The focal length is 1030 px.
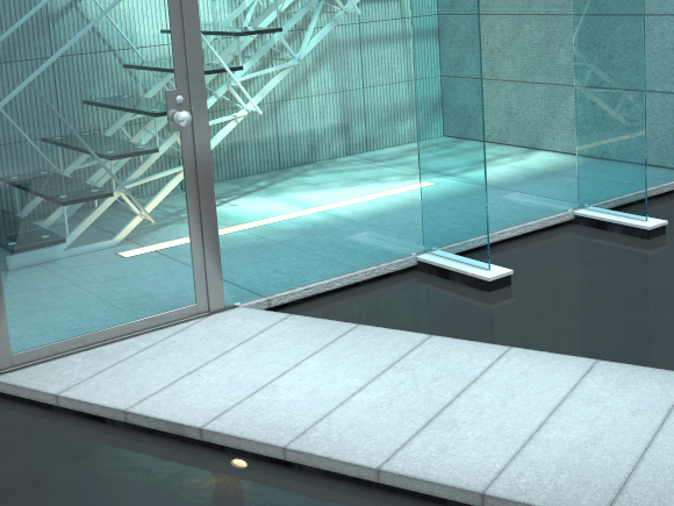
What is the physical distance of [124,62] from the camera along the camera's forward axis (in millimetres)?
3313

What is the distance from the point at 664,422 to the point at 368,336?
1023 millimetres

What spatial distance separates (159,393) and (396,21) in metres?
1.75

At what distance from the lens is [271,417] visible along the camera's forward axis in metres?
2.83

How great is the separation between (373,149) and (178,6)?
3.27ft

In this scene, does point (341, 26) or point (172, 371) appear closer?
point (172, 371)

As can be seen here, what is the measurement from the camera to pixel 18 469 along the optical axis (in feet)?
9.11

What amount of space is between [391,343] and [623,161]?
1747 millimetres

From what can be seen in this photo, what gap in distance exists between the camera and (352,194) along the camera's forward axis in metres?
3.97

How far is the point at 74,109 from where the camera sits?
325 cm

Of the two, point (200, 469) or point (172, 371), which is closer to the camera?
point (200, 469)

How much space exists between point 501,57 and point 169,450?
90.8 inches

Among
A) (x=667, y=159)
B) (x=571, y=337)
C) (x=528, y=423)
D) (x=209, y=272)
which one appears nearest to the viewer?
(x=528, y=423)

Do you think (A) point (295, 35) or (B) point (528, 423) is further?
(A) point (295, 35)

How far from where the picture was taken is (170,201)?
3512mm

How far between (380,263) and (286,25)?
1040mm

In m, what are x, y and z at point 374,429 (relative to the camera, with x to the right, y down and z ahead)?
(0.10, 0.45, 2.72)

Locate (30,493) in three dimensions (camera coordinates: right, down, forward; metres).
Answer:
(-0.76, 0.59, 2.64)

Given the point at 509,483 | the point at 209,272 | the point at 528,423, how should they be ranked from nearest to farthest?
the point at 509,483, the point at 528,423, the point at 209,272

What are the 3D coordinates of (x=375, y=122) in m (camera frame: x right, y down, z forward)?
(0.15, -0.50, 3.97)

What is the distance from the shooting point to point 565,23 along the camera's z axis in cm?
449

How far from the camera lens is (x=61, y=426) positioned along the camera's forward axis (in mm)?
3012

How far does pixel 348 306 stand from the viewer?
151 inches
